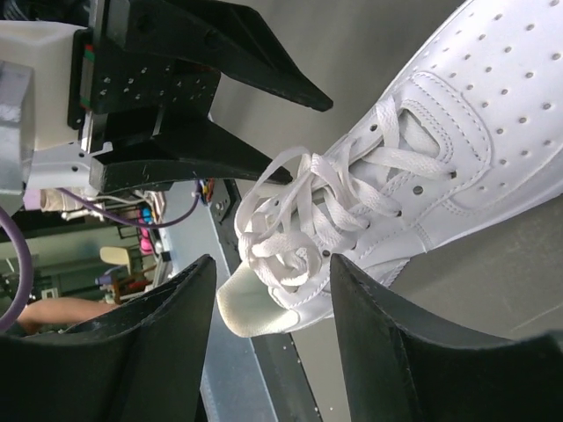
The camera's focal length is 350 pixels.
Need the farther of the point at [70, 275] and the grey table near [378, 53] from the camera. Answer in JSON.

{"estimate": "point at [70, 275]"}

Locate a white sneaker with one point. Answer in JSON.

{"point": [457, 167]}

What's the distance from my viewpoint to the point at [328, 266], in cm? Answer in JSON.

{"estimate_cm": 16.7}

Need the farther of the point at [435, 200] and the point at [47, 252] from the camera. Answer in JSON.

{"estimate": "point at [47, 252]"}

